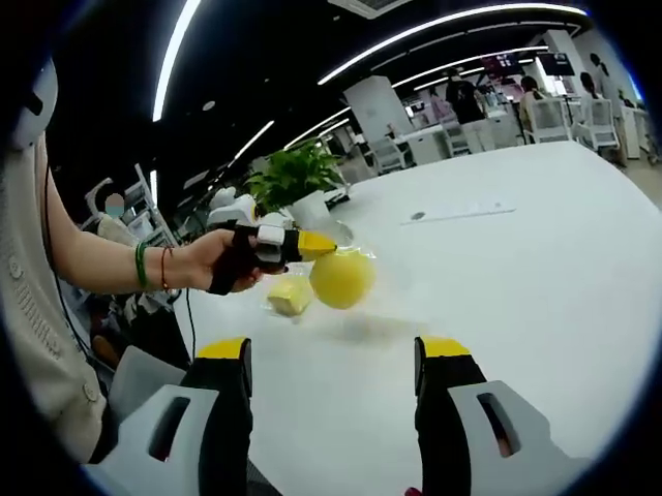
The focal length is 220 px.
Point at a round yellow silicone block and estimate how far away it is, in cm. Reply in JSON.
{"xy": [343, 274], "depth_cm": 25.5}
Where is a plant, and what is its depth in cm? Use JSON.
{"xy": [300, 171], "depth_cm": 76.1}
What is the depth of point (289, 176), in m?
0.73
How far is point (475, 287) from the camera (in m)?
0.26
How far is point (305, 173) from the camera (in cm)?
76.7
